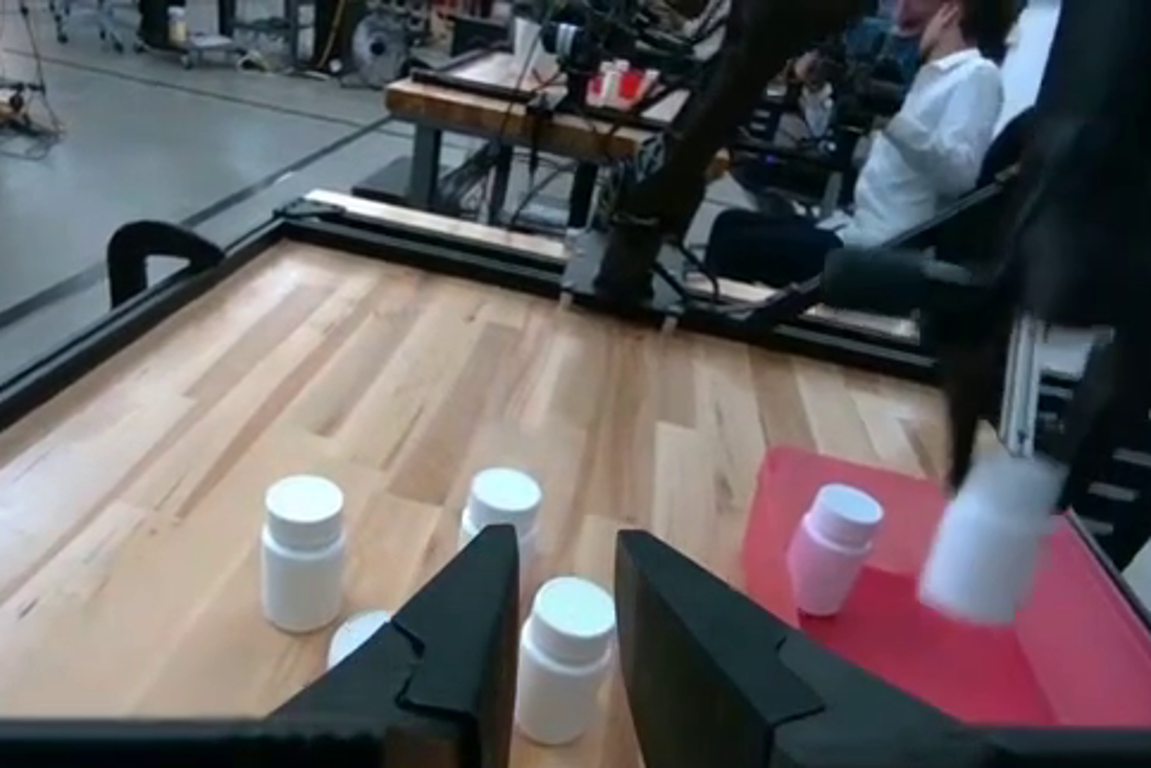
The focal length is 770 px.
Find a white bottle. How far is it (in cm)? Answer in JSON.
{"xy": [573, 623], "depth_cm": 32.0}
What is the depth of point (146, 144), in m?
3.713
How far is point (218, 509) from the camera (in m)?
0.448
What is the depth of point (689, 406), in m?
0.653
